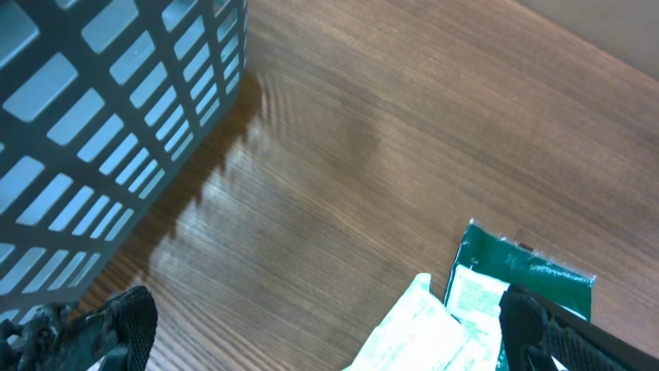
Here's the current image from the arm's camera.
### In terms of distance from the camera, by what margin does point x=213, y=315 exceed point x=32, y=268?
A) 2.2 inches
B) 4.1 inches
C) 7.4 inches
B)

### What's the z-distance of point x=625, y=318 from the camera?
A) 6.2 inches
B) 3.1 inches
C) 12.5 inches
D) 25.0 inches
C)

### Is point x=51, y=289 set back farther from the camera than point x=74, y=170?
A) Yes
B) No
A)

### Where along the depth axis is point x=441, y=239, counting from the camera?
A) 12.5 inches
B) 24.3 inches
A)

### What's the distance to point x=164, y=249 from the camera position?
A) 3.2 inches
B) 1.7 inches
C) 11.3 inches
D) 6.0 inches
C)

